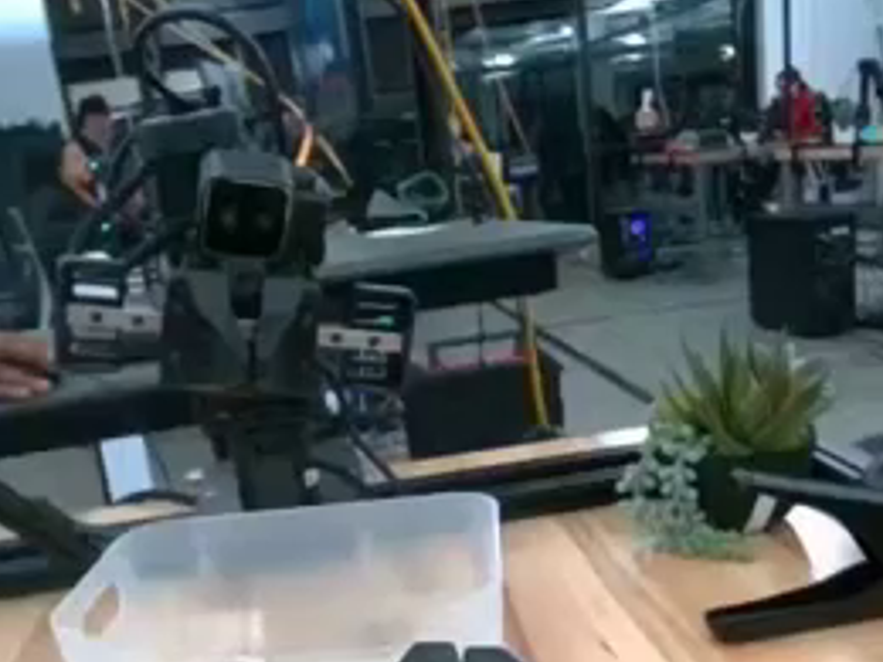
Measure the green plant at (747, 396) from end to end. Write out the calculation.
Real size ≈ 8.5 cm
Endpoints: (684, 365), (812, 429)
Size in the image = √((812 - 684)² + (429 - 365)²) = 143 px
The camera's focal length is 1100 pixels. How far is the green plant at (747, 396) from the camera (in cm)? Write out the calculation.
Depth = focal length × real size / size in the image = 1100 × 8.5 / 143 = 65.4 cm
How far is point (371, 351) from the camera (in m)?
0.590
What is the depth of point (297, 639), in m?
0.572
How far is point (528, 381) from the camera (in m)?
3.187
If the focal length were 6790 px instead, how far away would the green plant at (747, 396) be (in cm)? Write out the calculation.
Depth = focal length × real size / size in the image = 6790 × 8.5 / 143 = 403.6 cm
